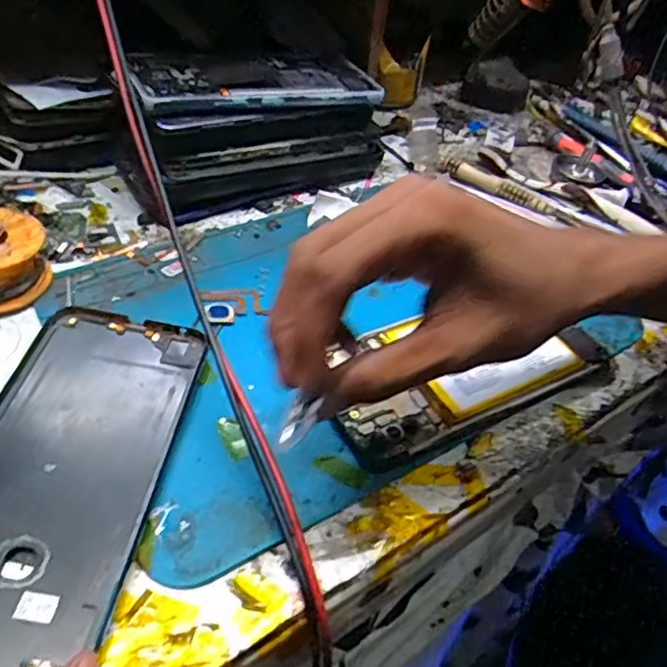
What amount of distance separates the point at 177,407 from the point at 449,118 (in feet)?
1.283

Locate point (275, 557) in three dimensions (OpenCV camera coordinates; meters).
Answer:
(-0.022, 0.085, 0.242)

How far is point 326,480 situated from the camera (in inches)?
10.51

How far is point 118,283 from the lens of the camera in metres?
0.345

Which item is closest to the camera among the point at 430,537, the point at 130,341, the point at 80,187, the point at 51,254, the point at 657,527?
the point at 430,537

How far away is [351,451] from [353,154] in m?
0.235

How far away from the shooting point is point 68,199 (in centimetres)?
40.1

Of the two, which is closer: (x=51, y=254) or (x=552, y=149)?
(x=51, y=254)

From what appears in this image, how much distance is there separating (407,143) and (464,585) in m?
0.333

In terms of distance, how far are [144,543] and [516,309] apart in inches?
6.43

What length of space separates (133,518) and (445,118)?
17.23 inches

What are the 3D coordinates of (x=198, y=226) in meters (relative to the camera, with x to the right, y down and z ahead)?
(-0.087, -0.069, 0.393)

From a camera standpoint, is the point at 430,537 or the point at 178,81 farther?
the point at 178,81

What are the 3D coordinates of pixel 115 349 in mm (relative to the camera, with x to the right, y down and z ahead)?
(-105, 7, 299)

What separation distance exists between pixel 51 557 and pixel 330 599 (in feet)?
0.336

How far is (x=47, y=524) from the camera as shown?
0.782ft

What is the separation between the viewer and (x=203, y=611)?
227 mm

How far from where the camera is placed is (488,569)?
35.0 centimetres

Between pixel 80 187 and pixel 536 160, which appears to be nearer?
pixel 80 187

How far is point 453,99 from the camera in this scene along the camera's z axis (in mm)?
579

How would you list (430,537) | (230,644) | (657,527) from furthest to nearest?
(657,527) → (430,537) → (230,644)

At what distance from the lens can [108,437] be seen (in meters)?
0.268

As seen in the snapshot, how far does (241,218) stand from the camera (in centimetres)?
40.5
